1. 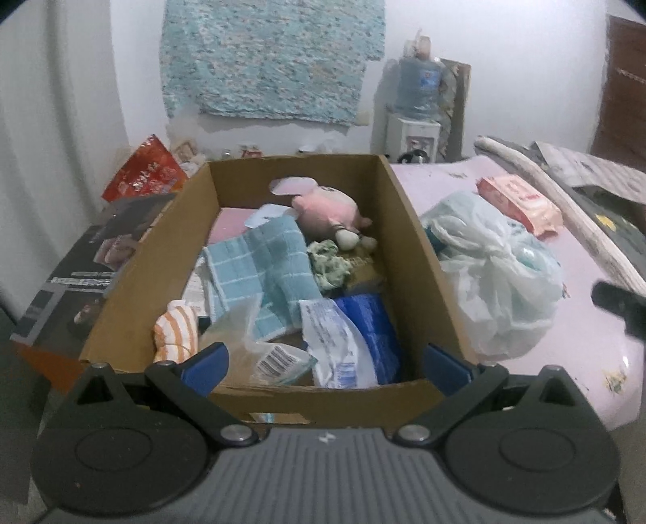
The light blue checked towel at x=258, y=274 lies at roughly 0.35 metres from the camera.
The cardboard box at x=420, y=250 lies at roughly 0.26 metres from the camera.
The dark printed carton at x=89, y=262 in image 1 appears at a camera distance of 0.50 metres.
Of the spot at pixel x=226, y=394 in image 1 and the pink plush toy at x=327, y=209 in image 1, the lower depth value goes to the spot at pixel x=226, y=394 in image 1.
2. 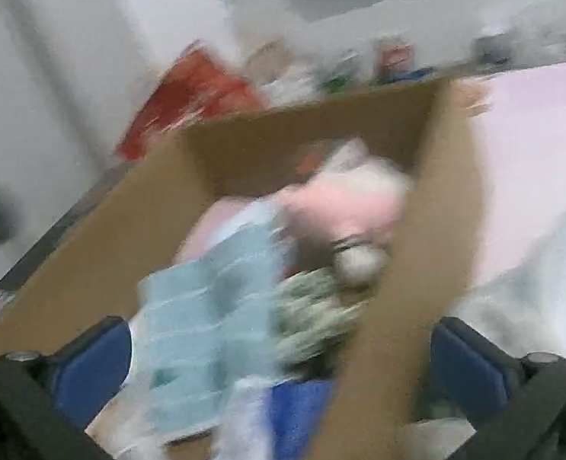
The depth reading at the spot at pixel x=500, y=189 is 0.47 metres.
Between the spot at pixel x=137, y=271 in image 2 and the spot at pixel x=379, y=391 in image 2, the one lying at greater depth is the spot at pixel x=137, y=271 in image 2.
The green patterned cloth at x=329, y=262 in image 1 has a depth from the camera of 0.34 metres.
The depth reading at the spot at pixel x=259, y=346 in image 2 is 0.35 metres.
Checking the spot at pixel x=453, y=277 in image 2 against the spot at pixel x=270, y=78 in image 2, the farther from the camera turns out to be the spot at pixel x=270, y=78 in image 2.
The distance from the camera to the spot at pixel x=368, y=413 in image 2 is 0.24 metres.
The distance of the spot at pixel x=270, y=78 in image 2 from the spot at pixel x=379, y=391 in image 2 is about 1.83 metres.
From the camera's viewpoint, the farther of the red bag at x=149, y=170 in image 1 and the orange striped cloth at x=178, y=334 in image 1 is the red bag.
